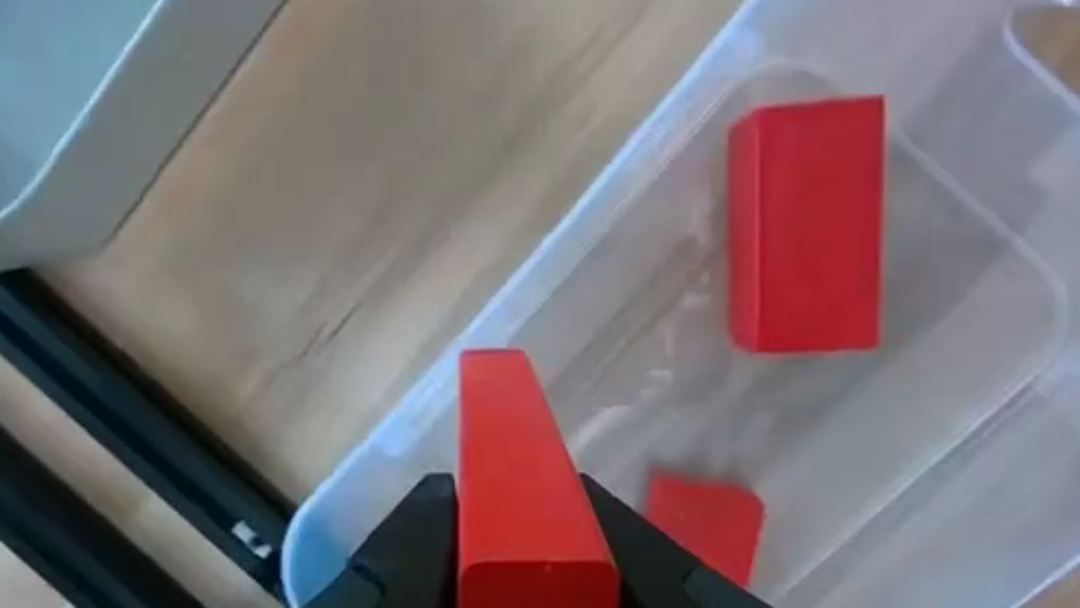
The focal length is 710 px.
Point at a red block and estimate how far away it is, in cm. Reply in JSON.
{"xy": [530, 545], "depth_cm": 6.9}
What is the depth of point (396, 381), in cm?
22.4
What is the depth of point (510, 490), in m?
0.081
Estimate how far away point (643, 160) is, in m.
0.202
